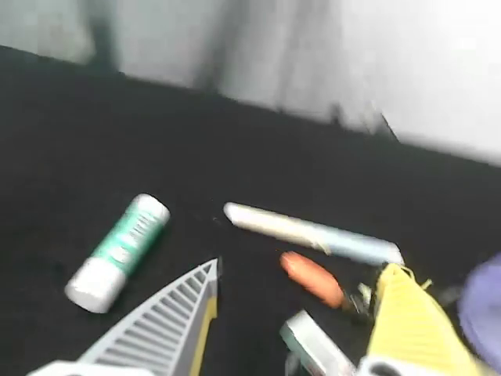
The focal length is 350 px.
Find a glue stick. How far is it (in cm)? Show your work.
Position in the image: (117, 251)
Opposite edges: (80, 306), (156, 198)
Size in pixels = sqrt((156 - 80)^2 + (306 - 198)^2) = 132 px
Actual size: about 8.8 cm
Distance from the camera = focal length * actual size / size in pixels = 350 * 8.8 / 132 = 23.3 cm
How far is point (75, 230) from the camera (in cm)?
24.6
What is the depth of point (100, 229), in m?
0.251
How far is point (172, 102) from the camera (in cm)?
39.1
